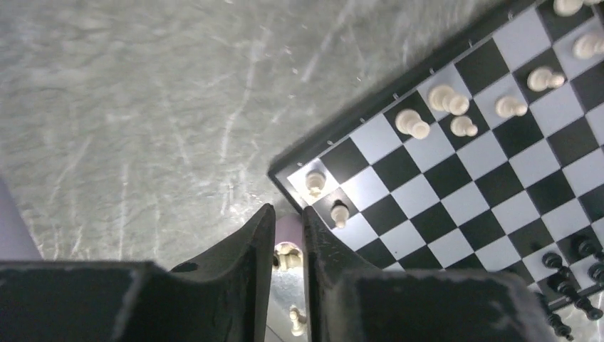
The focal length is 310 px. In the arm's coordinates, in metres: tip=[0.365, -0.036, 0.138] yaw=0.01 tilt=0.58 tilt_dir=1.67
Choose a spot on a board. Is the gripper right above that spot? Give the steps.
Board: at (483, 201)
Going straight down, the gripper lands at: (302, 150)
Offset right in the image ≈ 0.159 m
Offset up in the image ≈ -0.042 m
Image right, in the arm's axes = (cos(yaw), sin(yaw)) = (cos(0.01), sin(0.01)) = (1.000, 0.010)
Image up, in the arm's axes = (-sin(yaw), cos(yaw)) = (-0.010, 1.000)
Move = offset right · image right + offset up · image up = 0.159 · (1.000, 0.010) + (-0.042) · (-0.010, 1.000) = (0.159, -0.040) m
New position = tip + move = (0.365, -0.036) + (0.159, -0.040) = (0.524, -0.076) m
Distance to move = √(0.159² + (-0.040)²) = 0.164 m
Lined up (within 0.02 m)? 0.164 ≥ 0.02, so no
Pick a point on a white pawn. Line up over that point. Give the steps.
White pawn: at (409, 124)
Going straight down, the gripper lands at: (302, 150)
Offset right in the image ≈ 0.078 m
Offset up in the image ≈ 0.028 m
Image right, in the arm's axes = (cos(yaw), sin(yaw)) = (cos(0.01), sin(0.01)) = (1.000, 0.010)
Image up, in the arm's axes = (-sin(yaw), cos(yaw)) = (-0.010, 1.000)
Move = offset right · image right + offset up · image up = 0.078 · (1.000, 0.010) + 0.028 · (-0.010, 1.000) = (0.078, 0.029) m
New position = tip + move = (0.365, -0.036) + (0.078, 0.029) = (0.443, -0.007) m
Distance to move = √(0.078² + 0.029²) = 0.083 m
Lined up already (within 0.02 m)? 0.083 ≥ 0.02, so no
